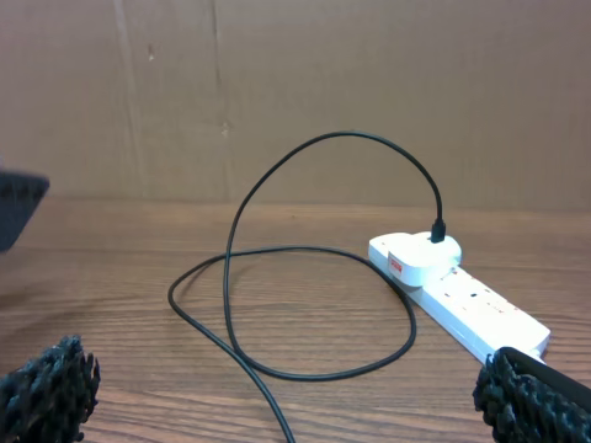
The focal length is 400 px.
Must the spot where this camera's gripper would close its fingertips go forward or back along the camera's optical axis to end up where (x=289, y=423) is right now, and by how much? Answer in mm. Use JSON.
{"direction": "forward", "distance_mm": 190}

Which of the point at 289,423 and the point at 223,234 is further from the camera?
the point at 223,234

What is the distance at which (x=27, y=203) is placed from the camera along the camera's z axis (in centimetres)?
32.2

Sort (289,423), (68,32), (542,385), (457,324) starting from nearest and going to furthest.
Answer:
1. (542,385)
2. (289,423)
3. (457,324)
4. (68,32)

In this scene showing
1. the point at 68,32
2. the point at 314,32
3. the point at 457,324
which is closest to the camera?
the point at 457,324

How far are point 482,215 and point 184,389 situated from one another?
1.549 ft

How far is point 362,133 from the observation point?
1.784 ft

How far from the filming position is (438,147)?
0.577m

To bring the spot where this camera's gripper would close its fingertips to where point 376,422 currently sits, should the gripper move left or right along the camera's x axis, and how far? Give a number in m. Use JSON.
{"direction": "right", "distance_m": 0.057}

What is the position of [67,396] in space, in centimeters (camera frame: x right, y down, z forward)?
(-4.7, 3.6, 8.2)

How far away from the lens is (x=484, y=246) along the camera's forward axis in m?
0.504

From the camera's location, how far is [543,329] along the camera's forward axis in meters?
0.325

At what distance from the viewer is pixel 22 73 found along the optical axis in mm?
599

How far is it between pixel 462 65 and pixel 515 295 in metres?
0.308

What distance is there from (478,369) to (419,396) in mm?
61

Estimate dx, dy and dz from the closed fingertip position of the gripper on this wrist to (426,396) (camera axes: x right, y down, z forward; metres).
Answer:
(0.100, 0.099, 0.208)

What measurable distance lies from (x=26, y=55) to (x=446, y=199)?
66.6 cm

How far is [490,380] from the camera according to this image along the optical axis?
95 millimetres

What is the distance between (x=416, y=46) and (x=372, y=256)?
11.34 inches

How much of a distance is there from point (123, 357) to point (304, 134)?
38.4 centimetres

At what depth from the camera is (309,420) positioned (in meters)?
0.286

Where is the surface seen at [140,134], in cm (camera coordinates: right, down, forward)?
(-24.1, -13.5, 62.0)

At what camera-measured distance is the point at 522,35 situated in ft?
1.651

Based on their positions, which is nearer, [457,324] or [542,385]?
[542,385]

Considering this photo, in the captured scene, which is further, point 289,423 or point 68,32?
point 68,32

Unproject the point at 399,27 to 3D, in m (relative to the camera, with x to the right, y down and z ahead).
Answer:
(0.135, -0.253, 0.516)

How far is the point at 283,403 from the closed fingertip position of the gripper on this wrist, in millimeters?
230
